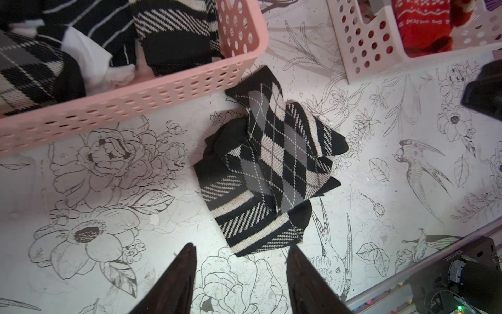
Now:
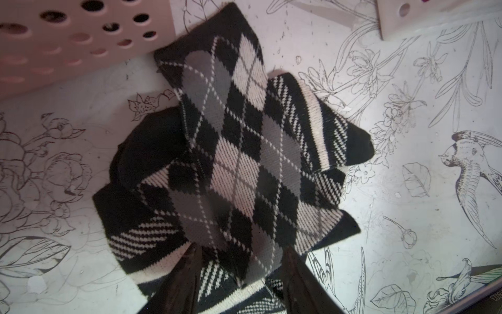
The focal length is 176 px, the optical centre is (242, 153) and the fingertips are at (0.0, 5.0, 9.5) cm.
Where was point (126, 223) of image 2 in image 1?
[214, 178]
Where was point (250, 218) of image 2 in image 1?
[281, 176]
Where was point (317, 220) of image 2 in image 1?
[317, 179]
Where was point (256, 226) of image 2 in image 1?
[284, 181]
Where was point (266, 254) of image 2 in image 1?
[291, 195]
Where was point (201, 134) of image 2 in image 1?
[254, 131]
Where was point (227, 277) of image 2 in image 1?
[268, 212]
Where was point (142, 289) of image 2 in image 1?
[218, 221]
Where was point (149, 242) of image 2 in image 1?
[226, 189]
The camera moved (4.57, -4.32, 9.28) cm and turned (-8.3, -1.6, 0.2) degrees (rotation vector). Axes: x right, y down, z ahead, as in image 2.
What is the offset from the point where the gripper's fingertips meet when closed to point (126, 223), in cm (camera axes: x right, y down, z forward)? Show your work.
Same point in image 1: (214, 178)
Lens distortion: small
Without the rotation = (214, 178) rotated by (8.3, 1.6, -0.2) degrees = (219, 152)
Parallax in x = 219 - 126 = 93 px
Pixels from centre = 219 - 242 = -23 px
Depth = (focal length * move right - pixels from centre * move ahead) / parallax = (176 * 4.57 - (-23) * 9.28) / 93 = (804.32 - (-213.44)) / 93 = 1017.76 / 93 = 10.9 cm
Right of the camera ~ -7.1 cm
Down from the camera ~ 4.0 cm
Offset = (right, down, depth) - fingertips = (-7.1, 4.0, 10.9) - (0.0, 5.0, 9.5) = (-7.1, -1.0, 1.4) cm
Would the fingertips close on that exact spot? no
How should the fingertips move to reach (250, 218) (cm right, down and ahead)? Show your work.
Same point in image 1: (281, 176)
Lens distortion: small
Without the rotation = (281, 176) rotated by (8.3, 1.6, -0.2) degrees = (286, 150)
Parallax in y = 150 - 218 = -68 px
Pixels from centre = 150 - 153 = -3 px
Depth = (focal length * move down - pixels from centre * move ahead) / parallax = (176 * (-4.32) - (-3) * 9.28) / (-68) = (-760.32 - (-27.84)) / (-68) = -732.48 / (-68) = 10.8 cm
Right of the camera ~ 0.5 cm
Down from the camera ~ 3.7 cm
Offset = (right, down, depth) - fingertips = (0.5, 3.7, 10.8) - (0.0, 5.0, 9.5) = (0.5, -1.3, 1.3) cm
Would the fingertips close on that exact spot? no
